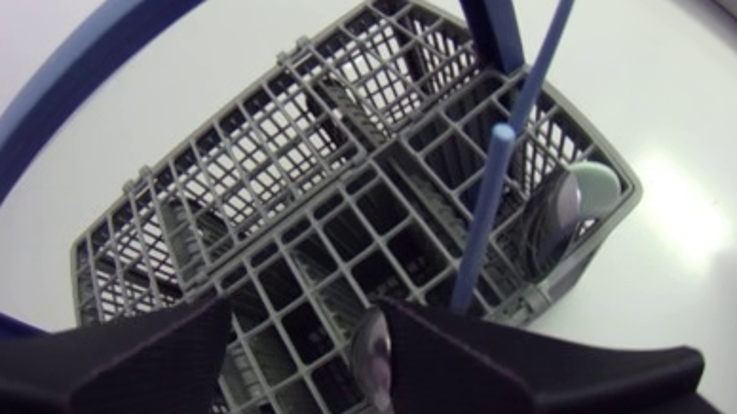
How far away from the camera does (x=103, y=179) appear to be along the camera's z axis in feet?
1.28

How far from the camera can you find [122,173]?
38.4 cm

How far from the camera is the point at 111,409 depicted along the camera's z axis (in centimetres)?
4.4

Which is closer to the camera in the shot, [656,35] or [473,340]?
[473,340]

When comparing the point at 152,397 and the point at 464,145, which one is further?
the point at 464,145

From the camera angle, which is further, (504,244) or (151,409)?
(504,244)

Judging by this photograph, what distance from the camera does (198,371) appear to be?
8.0 cm

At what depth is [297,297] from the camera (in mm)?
148

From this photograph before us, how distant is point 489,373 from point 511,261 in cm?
7.4

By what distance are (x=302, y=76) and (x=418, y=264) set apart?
0.326 ft

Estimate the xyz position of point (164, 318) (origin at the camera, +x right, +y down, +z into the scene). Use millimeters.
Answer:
(-38, 22, 74)

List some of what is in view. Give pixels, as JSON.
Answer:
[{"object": "blue hoop", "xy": [187, 57]}, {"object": "spoon", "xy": [576, 198]}]

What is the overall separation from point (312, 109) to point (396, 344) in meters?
0.12

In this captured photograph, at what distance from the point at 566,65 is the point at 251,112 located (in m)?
0.23

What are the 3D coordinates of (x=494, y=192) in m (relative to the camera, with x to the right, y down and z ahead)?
(0.025, -0.003, 0.082)

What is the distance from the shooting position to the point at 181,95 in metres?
0.40

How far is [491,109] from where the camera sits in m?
0.15

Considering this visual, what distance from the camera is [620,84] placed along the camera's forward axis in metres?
0.26
